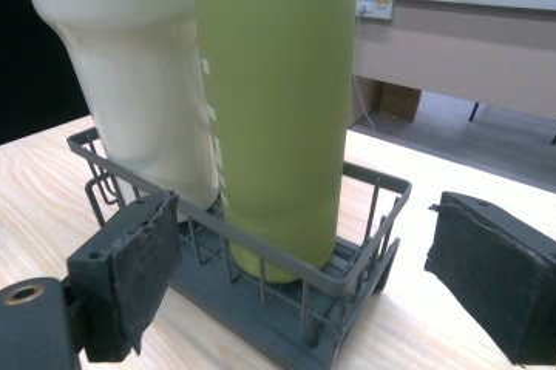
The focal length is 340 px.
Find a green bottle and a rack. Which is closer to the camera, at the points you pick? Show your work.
Green bottle: pixel (278, 42), depth ≈ 12.0 cm
Rack: pixel (294, 318), depth ≈ 21.8 cm
Depths: 12.0 < 21.8
Closer to the camera: green bottle
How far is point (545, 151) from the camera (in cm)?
178.1
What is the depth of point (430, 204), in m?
0.34
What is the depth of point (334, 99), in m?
0.14
